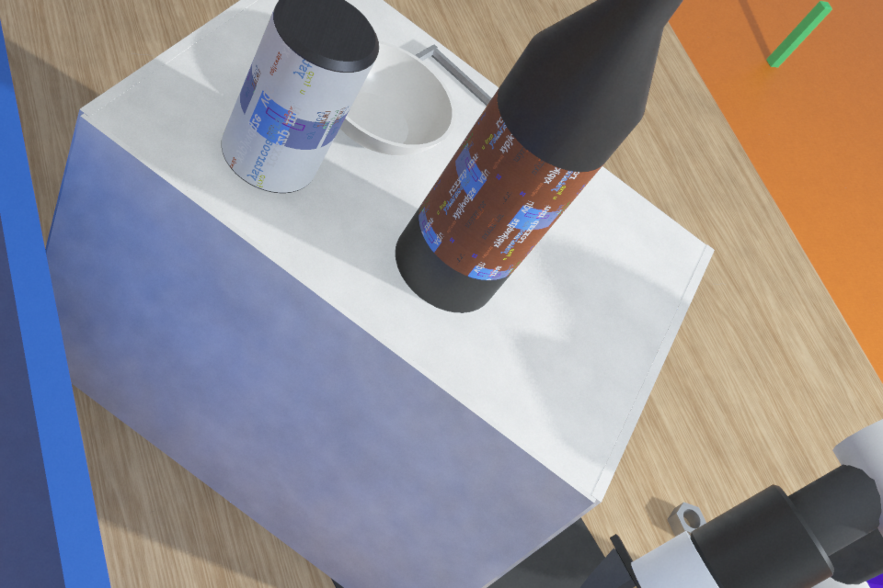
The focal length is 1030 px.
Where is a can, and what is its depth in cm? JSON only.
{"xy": [298, 92], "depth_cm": 60.2}
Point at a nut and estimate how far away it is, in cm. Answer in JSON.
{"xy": [686, 513], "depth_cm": 105.2}
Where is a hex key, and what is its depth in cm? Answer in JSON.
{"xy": [454, 72], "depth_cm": 82.5}
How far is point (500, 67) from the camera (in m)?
1.36
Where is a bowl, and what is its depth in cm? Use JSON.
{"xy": [400, 106], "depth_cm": 77.1}
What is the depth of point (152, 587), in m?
0.79
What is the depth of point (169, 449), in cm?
84.4
